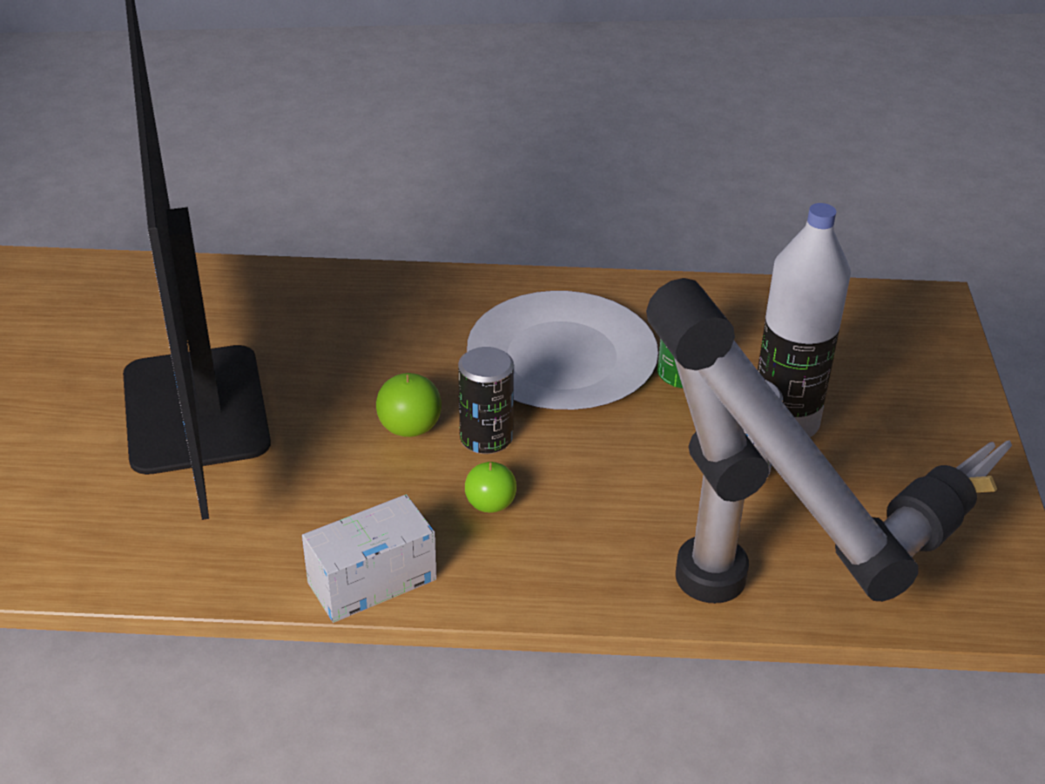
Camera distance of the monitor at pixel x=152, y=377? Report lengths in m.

1.81 metres

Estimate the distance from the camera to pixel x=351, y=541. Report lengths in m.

1.50 metres

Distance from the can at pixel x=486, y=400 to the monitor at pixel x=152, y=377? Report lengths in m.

0.46 metres

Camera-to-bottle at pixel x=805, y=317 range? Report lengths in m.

1.62 metres

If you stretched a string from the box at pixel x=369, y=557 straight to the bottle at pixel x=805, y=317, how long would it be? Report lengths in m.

0.57 metres

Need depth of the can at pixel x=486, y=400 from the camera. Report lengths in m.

1.66 metres

